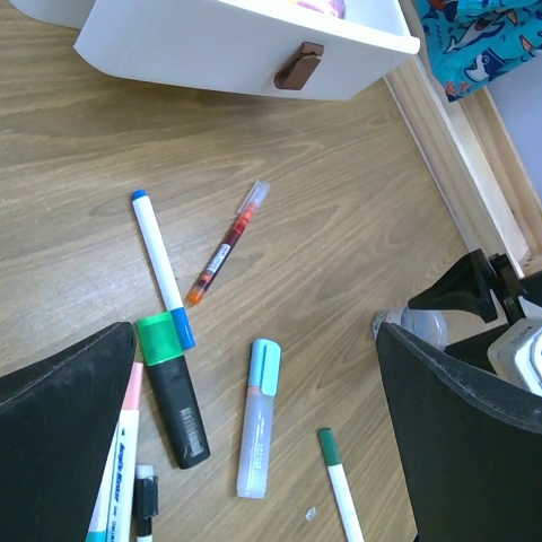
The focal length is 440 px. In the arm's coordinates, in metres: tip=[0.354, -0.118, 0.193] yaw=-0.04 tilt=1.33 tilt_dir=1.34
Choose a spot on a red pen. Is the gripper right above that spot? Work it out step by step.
Red pen: pixel (253, 200)
Where the gripper would land: (91, 391)
Error right in the picture: about 0.114 m
Error up in the picture: about 0.179 m
Picture right, in the arm's axes = (cos(yaw), sin(yaw)) = (cos(-0.04), sin(-0.04)) = (0.999, -0.040)
Picture up, in the arm's axes = (-sin(yaw), cos(yaw)) = (0.040, 0.999)
Move = error right * picture right + error up * picture up = 0.114 * (0.999, -0.040) + 0.179 * (0.040, 0.999) = (0.121, 0.174) m
New position = tip + move = (0.354, -0.118) + (0.121, 0.174) = (0.475, 0.056) m
Length of the move = sqrt(0.121^2 + 0.174^2) = 0.212 m
Lined up (within 0.02 m)? 0.212 >= 0.02, so no
